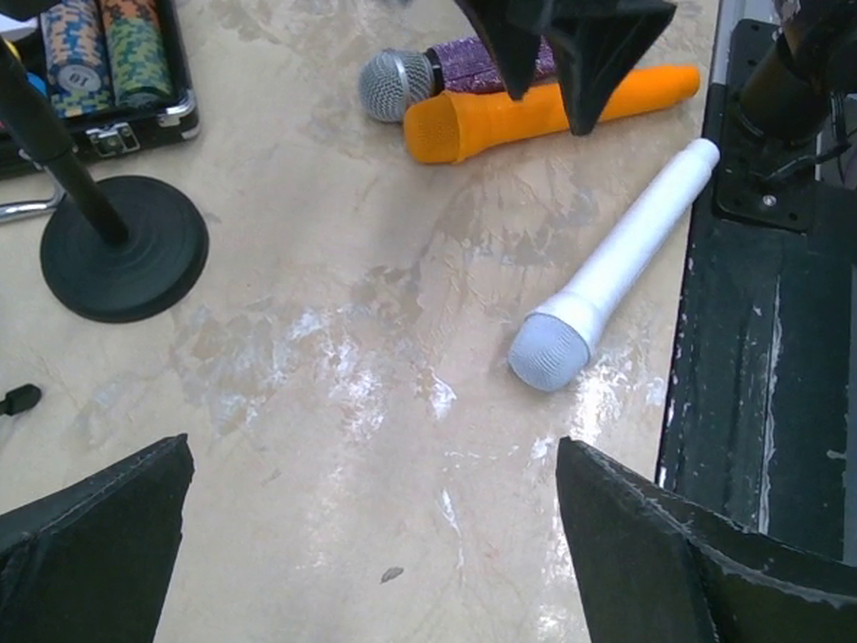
[request] Which item is farther from the fingertips of the robot's gripper, the white microphone @ 556,342 or the round-base stand @ 119,281?
[reply] round-base stand
[request] Relative to the orange microphone @ 458,123, is the gripper on the left side? Write 1 for yes and 0 for no.
[reply] 1
[request] Straight-line check: does the purple microphone @ 407,75 lie more than 20 centimetres from the fingertips? Write 1 for yes and 0 for no.
[reply] 1
[request] As seen in the frame, should the white microphone @ 556,342 be carried up or down to reach the orange microphone @ 458,123?
[reply] up
